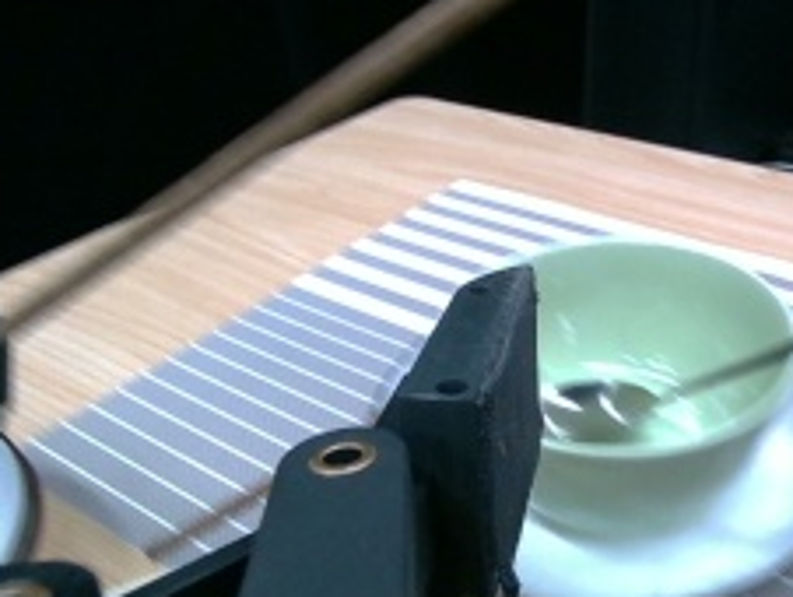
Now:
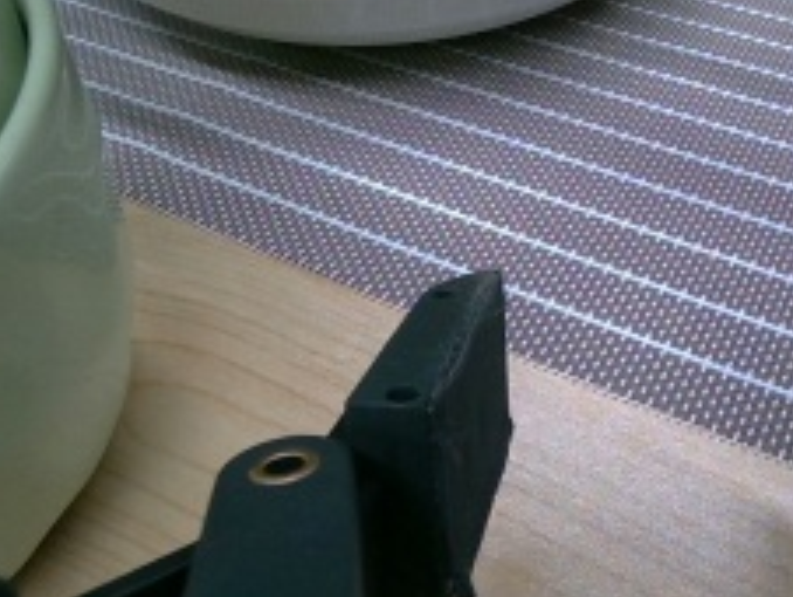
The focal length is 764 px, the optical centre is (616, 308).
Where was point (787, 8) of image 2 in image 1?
out of view
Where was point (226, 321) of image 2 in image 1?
out of view
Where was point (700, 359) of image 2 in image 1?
out of view
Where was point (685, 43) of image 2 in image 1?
out of view
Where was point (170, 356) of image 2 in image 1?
out of view
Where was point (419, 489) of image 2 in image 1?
on the gripper
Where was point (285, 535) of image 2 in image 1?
on the gripper
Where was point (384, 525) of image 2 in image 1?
on the gripper
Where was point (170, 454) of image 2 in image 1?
out of view
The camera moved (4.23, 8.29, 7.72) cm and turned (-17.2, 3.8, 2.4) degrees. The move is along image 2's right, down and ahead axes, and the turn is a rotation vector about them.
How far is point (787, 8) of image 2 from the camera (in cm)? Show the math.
Same point in image 1: out of view, so can't triangulate
Estimated depth ~ 21.0 cm
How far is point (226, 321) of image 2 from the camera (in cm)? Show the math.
Same point in image 1: out of view, so can't triangulate
Estimated depth ~ 14.3 cm
